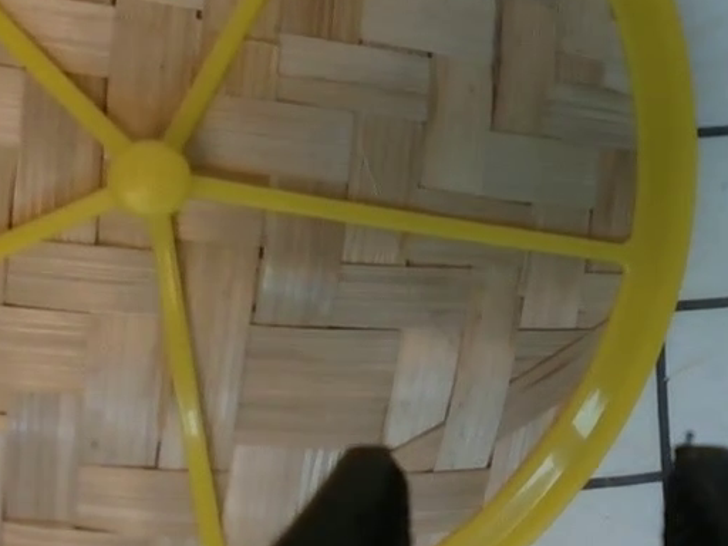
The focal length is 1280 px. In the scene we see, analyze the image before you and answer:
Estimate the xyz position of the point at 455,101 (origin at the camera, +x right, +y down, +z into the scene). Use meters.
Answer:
(0.018, -0.033, 0.247)

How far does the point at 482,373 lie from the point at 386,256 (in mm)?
33

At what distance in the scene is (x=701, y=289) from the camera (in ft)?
0.926

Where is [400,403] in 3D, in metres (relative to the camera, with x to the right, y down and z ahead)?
(0.007, 0.026, 0.256)

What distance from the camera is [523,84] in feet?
0.822

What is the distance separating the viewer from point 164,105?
235 millimetres

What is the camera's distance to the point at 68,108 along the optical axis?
23.4cm

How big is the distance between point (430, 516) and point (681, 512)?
16.4cm

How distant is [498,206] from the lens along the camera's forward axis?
25.2cm

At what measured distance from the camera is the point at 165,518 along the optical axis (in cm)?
25.5

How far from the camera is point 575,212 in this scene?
0.257 m

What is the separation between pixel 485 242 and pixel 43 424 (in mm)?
89

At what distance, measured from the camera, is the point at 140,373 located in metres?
0.245

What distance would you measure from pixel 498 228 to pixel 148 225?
6.7 cm

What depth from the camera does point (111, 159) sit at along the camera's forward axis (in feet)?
0.761

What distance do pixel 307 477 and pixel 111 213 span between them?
6.5cm

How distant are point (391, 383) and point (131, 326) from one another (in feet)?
0.166

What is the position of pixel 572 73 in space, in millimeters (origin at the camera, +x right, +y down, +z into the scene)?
(42, -40, 253)
